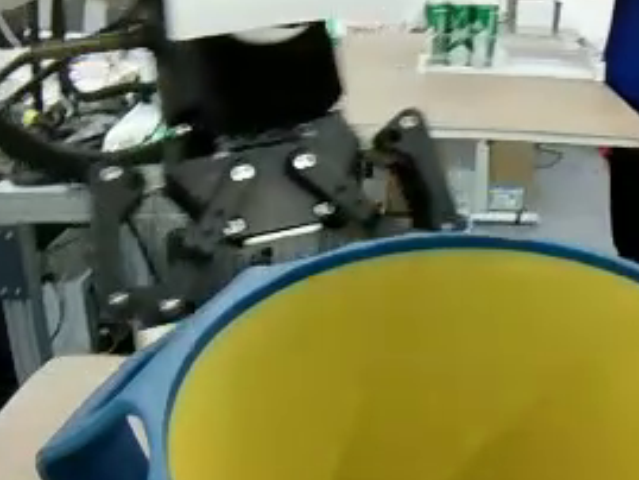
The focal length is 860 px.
**Range to the spot at pixel <217, 207>? Measure in m.**
0.33

**Relative to the camera, is the spot at pixel <545, 103> farther off than the spot at pixel <554, 445>? Yes or no?**
Yes.

**What's the depth to the spot at pixel <51, 127>? Measure in m.**
1.77

**How far back from the lens is the spot at pixel <295, 139>? Measure in m.**
0.34

**How much distance separates the camera from the spot at pixel <58, 314>? Measure in m.**
1.82

**From this vantage point, how far off is the spot at pixel <637, 98>? Measure in m.**
1.66

